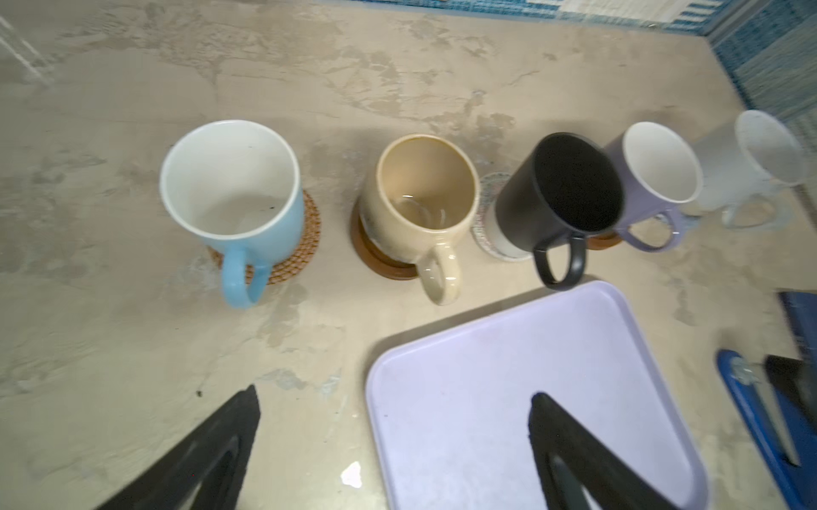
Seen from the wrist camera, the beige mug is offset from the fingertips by 4.2 cm right.
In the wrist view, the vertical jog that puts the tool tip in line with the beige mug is 1.2 cm up.
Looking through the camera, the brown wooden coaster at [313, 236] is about 28.9 cm away.
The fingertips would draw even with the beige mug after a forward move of 21.0 cm.
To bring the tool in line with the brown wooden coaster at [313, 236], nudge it left.
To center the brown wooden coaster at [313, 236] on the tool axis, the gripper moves 8.3 cm left and 3.3 cm down.
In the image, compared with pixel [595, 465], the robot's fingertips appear higher.
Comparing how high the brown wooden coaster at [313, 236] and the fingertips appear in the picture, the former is higher.
